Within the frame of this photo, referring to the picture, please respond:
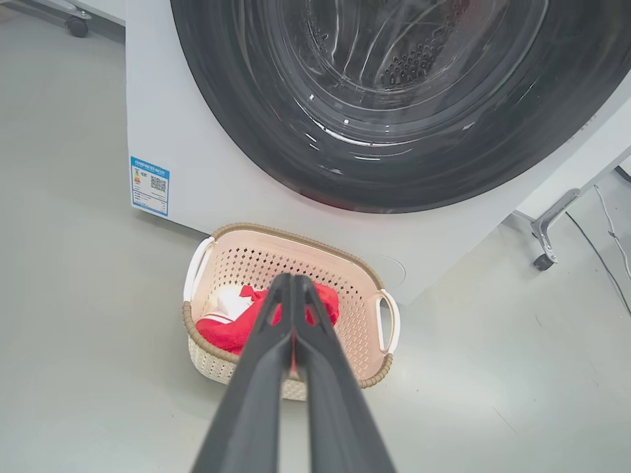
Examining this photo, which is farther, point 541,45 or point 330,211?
point 330,211

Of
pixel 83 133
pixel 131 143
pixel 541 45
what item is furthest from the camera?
pixel 83 133

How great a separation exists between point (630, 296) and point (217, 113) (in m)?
1.58

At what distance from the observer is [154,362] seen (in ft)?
1.44

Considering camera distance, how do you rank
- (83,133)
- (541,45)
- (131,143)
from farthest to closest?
(83,133) > (131,143) > (541,45)

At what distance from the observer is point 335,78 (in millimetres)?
425

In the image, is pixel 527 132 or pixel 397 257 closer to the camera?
pixel 527 132

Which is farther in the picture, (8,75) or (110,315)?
(8,75)

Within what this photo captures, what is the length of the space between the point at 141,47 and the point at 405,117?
1.145 feet

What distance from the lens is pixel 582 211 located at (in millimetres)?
1644

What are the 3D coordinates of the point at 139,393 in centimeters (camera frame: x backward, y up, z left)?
(-40.7, -20.5, 22.9)

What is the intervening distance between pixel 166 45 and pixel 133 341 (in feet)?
1.30

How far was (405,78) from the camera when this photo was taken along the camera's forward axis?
16.20 inches

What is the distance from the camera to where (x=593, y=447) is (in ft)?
2.15

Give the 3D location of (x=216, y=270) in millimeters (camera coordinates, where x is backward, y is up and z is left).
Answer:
(-501, -54, 155)

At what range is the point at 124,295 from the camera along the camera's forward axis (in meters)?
0.48

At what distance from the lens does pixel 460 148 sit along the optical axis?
393 millimetres

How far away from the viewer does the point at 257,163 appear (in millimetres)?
432

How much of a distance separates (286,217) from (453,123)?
278 millimetres

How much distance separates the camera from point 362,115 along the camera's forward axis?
44.3 cm

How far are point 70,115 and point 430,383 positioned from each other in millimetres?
931

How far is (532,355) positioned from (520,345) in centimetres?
3.3

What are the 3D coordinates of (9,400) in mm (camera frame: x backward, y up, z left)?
(-347, -192, 357)
